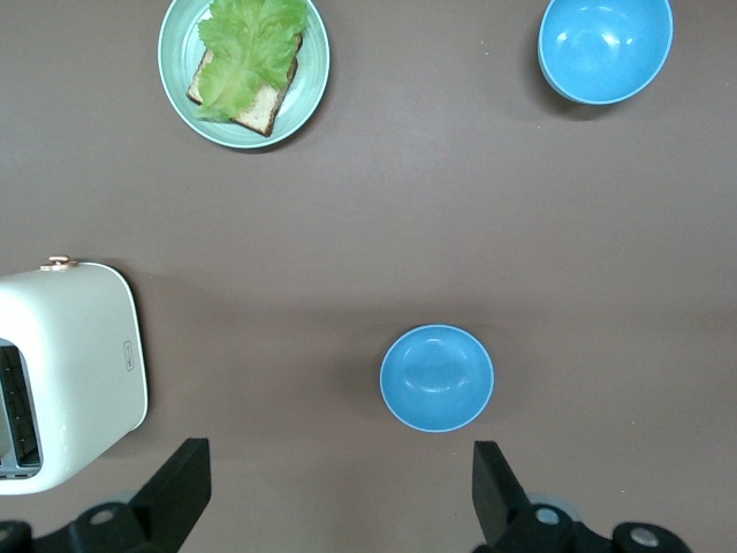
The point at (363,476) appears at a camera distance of 23.9 inches.
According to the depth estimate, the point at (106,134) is 21.6 inches from the camera.
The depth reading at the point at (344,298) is 22.3 inches.
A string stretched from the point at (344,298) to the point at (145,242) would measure 10.5 inches.
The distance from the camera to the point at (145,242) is 22.4 inches.
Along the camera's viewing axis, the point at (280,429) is 23.7 inches out.
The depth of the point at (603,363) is 22.2 inches.
